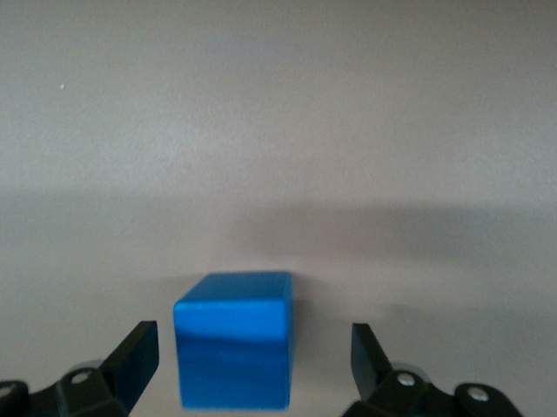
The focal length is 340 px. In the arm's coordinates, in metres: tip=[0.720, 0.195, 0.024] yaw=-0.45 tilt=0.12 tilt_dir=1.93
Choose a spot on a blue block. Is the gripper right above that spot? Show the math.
Blue block: at (233, 340)
Going straight down, the gripper lands at: (258, 332)
Error right in the image ≈ -0.008 m
Error up in the image ≈ 0.006 m, after correcting for the viewing angle (in raw pixels, the point is below the landing spot)
Image right, in the arm's axes = (cos(yaw), sin(yaw)) = (cos(-0.45), sin(-0.45)) = (0.900, -0.435)
Image up, in the arm's axes = (-sin(yaw), cos(yaw)) = (0.435, 0.900)
Move = error right × image right + error up × image up = -0.008 × (0.900, -0.435) + 0.006 × (0.435, 0.900) = (-0.005, 0.009) m
Goal = tip + move = (0.720, 0.195) + (-0.005, 0.009) = (0.715, 0.204) m
Length of the move = √((-0.005)² + 0.009²) = 0.010 m
Lined up (within 0.02 m)? 0.010 < 0.02, so yes
